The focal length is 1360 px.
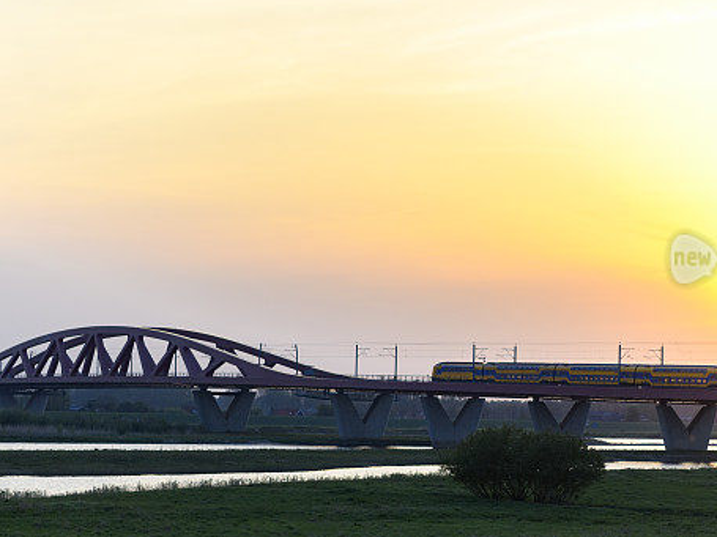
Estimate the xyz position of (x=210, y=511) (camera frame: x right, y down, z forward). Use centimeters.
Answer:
(-576, 946, 5309)

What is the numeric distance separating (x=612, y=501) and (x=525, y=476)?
4469 millimetres

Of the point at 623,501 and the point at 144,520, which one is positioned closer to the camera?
the point at 144,520

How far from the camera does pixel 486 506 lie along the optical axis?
186 feet

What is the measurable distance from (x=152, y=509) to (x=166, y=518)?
3.34 meters

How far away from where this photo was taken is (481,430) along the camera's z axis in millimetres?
61914

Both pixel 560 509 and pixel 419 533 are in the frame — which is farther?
pixel 560 509

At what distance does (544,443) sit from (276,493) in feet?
40.4

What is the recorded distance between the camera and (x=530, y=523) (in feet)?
165

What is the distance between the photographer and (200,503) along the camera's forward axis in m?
56.3

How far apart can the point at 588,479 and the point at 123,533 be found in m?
23.2

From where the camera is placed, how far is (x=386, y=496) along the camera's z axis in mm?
60408

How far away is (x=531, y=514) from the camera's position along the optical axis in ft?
176

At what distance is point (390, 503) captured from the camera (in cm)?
5765

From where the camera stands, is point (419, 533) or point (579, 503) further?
point (579, 503)

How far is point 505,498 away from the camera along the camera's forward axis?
200 feet

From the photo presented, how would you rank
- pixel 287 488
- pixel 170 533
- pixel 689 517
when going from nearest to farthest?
pixel 170 533 → pixel 689 517 → pixel 287 488

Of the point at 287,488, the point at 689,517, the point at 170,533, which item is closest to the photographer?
the point at 170,533

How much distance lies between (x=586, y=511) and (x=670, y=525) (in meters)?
5.56

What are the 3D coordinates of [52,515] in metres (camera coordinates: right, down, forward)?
(-11.10, 8.99, 49.65)

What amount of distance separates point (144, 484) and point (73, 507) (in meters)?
22.0

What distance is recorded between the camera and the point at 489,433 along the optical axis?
61720 mm

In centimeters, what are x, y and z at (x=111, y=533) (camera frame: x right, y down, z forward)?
(-818, 877, 4520)
